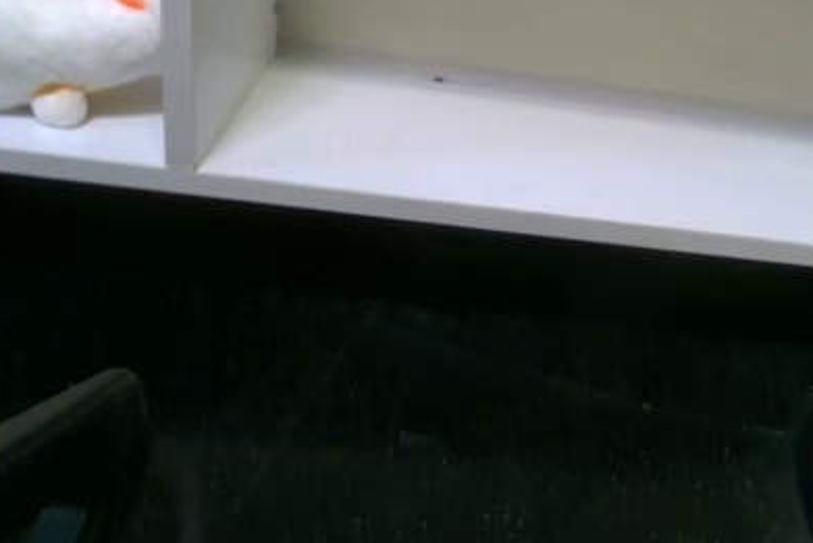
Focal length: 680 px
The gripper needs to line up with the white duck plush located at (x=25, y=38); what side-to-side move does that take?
19.8 cm to the left.
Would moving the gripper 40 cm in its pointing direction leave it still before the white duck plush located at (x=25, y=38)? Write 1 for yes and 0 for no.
0
